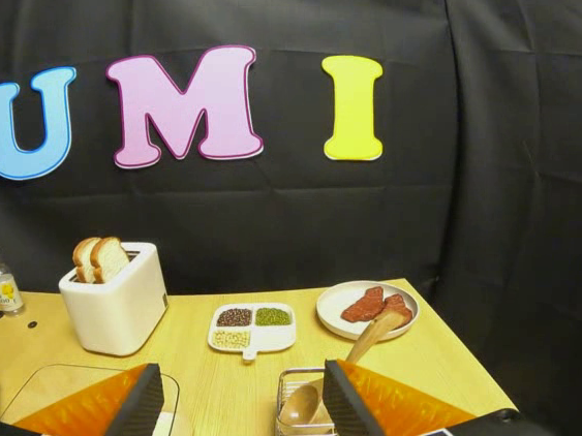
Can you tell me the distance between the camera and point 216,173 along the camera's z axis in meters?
0.77

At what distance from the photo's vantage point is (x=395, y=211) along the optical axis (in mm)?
939

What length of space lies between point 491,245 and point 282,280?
655mm

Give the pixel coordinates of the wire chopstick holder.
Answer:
(303, 430)

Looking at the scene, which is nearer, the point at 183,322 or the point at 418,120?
the point at 183,322

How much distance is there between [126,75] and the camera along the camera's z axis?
642 millimetres

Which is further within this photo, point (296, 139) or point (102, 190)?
point (296, 139)

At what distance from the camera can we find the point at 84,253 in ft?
1.55

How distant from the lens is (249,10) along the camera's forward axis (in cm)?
68.5

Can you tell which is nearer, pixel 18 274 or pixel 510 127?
pixel 18 274

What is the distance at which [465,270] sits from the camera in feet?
3.17

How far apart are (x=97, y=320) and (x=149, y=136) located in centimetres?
48.5

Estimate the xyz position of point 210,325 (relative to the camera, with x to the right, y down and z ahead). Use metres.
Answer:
(-0.148, 0.234, 0.585)

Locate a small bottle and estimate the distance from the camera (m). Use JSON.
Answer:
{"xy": [2, 283], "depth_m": 0.512}

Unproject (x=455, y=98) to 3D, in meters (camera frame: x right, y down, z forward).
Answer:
(0.544, -0.427, 0.910)

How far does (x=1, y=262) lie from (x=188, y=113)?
600 mm

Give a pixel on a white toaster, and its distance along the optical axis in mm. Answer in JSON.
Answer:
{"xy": [114, 306], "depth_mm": 456}

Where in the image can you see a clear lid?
(62,383)

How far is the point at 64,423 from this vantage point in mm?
68

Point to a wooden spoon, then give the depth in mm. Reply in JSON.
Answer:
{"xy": [377, 329], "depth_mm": 326}

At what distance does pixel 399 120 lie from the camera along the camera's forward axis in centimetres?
87.2

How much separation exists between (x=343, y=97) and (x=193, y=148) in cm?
41.4
